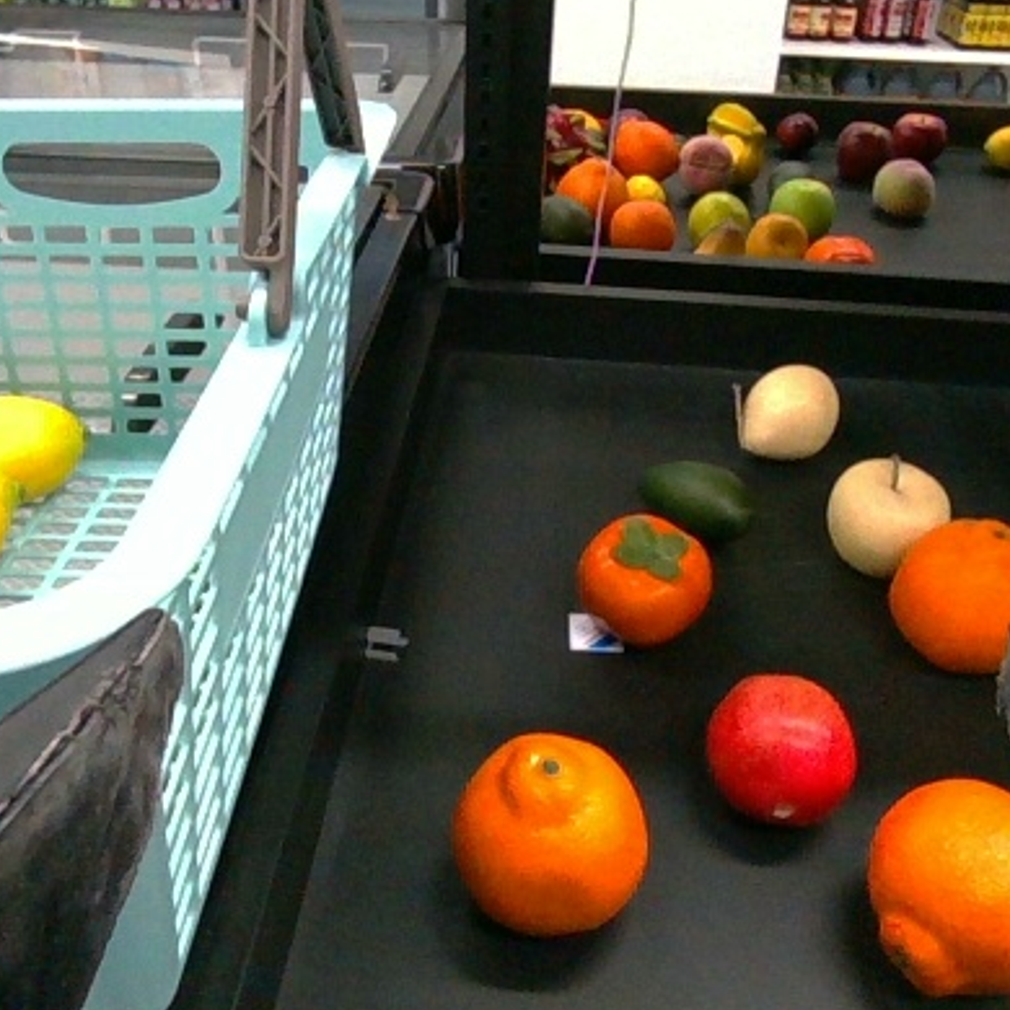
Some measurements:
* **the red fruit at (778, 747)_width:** 8 cm
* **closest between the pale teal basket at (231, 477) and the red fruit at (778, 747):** the pale teal basket
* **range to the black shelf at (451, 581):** 73 cm
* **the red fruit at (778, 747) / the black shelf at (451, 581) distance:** 27 cm
